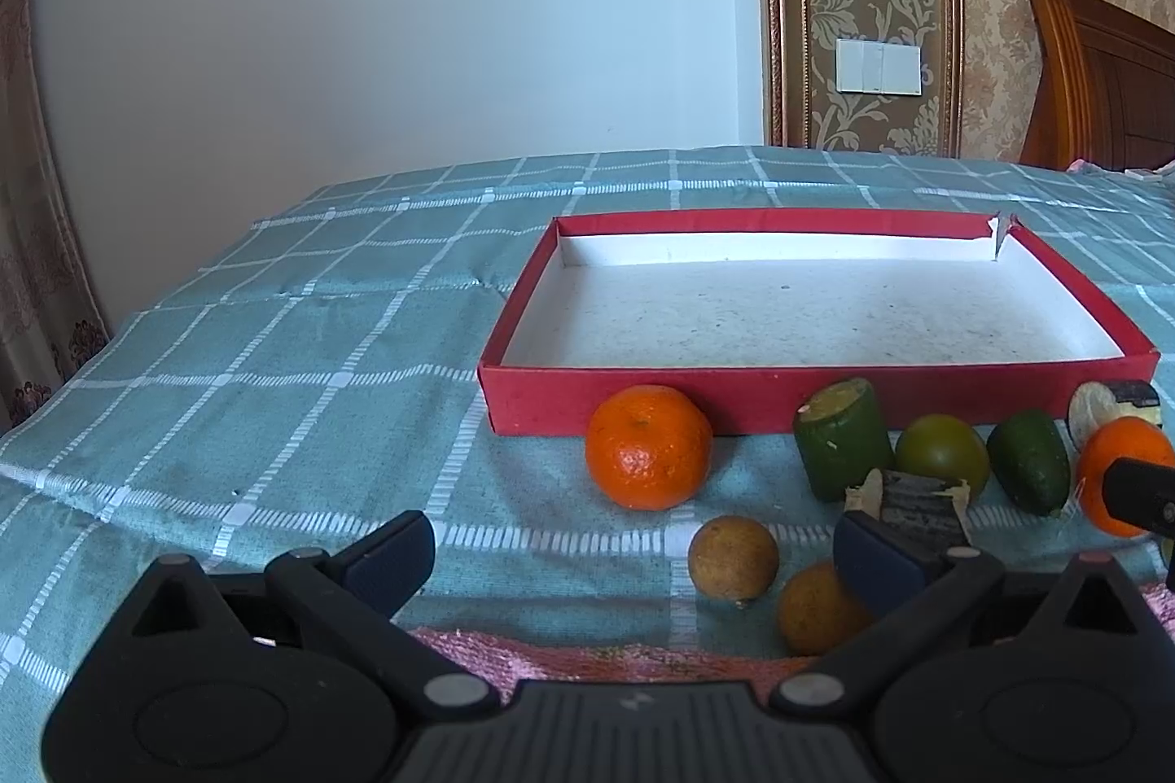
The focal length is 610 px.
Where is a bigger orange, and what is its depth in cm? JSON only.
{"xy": [649, 439], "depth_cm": 19.5}
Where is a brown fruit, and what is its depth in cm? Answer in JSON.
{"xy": [730, 553], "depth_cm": 16.8}
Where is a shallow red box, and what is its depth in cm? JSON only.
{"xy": [743, 310], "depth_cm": 32.8}
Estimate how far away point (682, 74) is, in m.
0.894
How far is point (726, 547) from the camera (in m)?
0.170
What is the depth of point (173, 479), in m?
0.226
